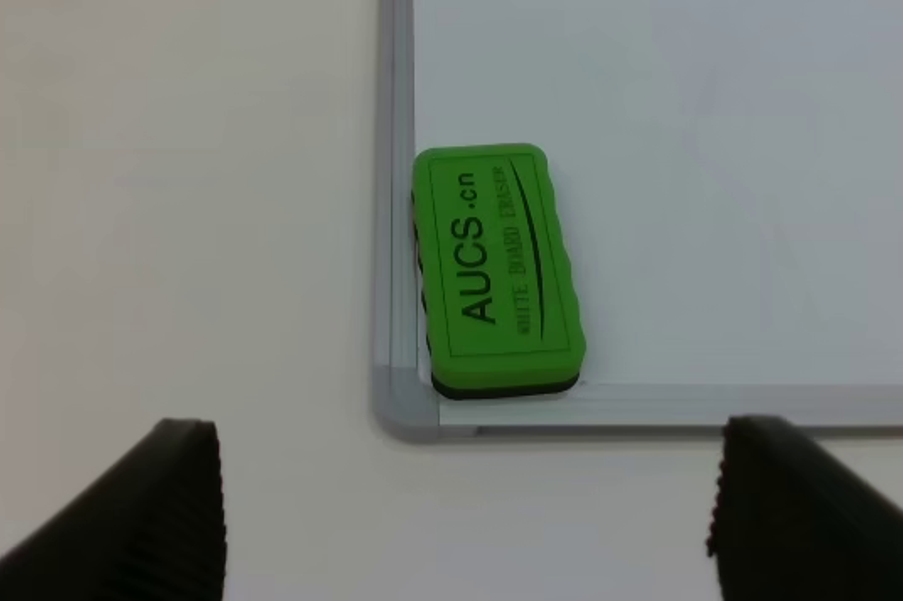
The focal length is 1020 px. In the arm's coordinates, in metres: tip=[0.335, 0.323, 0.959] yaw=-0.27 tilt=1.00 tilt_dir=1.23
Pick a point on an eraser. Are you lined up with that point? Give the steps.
Eraser: pixel (499, 271)
Spot straight below the gripper: below the image
Error right in the image ≈ 0.046 m
Error up in the image ≈ 0.165 m
Image right, in the arm's axes = (cos(yaw), sin(yaw)) = (cos(-0.27), sin(-0.27)) = (0.964, -0.267)
Image up, in the arm's axes = (-sin(yaw), cos(yaw)) = (0.267, 0.964)
Move = error right * image right + error up * image up = 0.046 * (0.964, -0.267) + 0.165 * (0.267, 0.964) = (0.088, 0.147) m
Goal = tip + move = (0.335, 0.323) + (0.088, 0.147) = (0.423, 0.470) m
Distance to move = sqrt(0.088^2 + 0.147^2) = 0.171 m
Lined up (within 0.02 m)? 0.171 >= 0.02, so no
